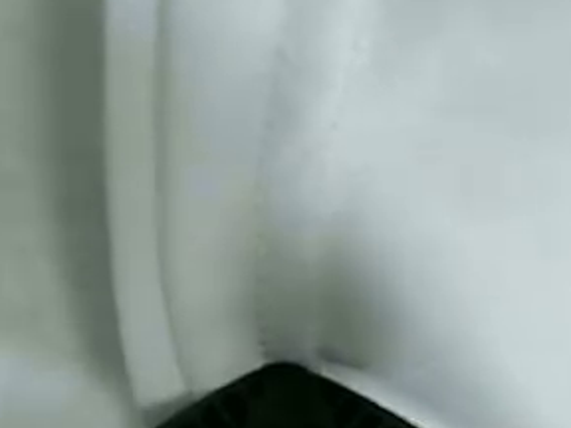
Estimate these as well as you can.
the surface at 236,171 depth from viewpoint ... 5.6 in.
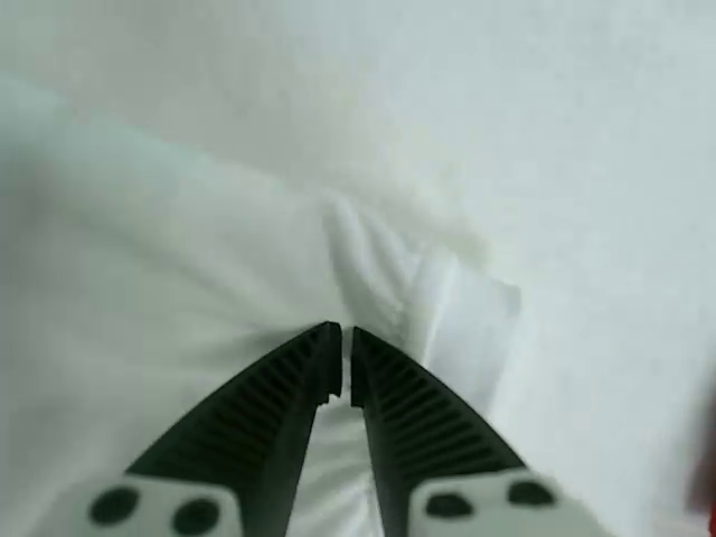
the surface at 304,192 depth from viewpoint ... 4.8 in.
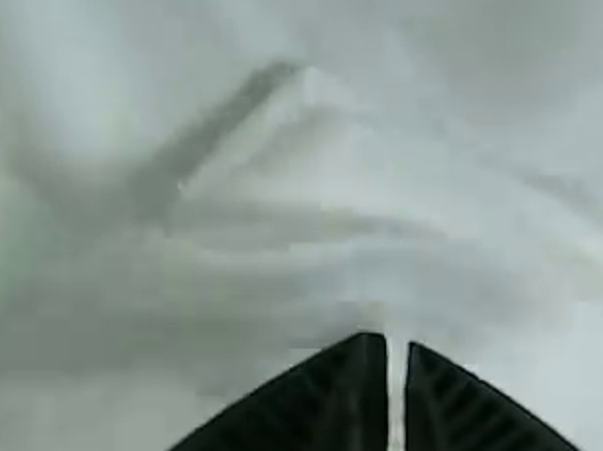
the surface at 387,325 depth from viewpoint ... 5.7 in.
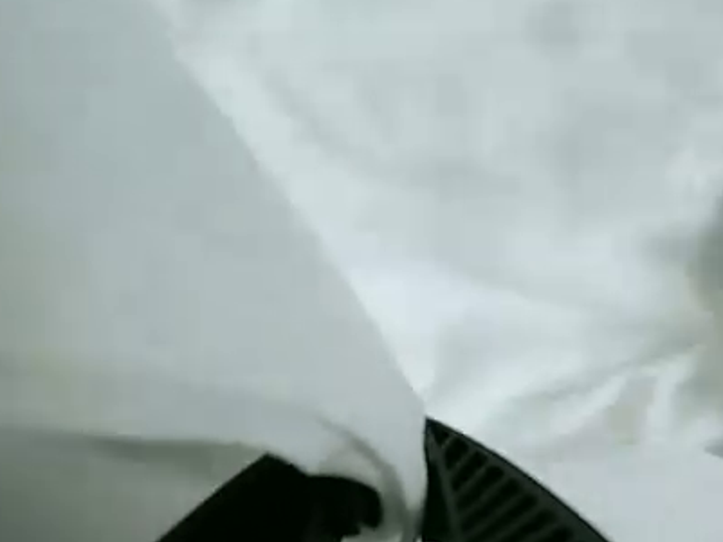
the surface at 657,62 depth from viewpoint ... 5.9 in.
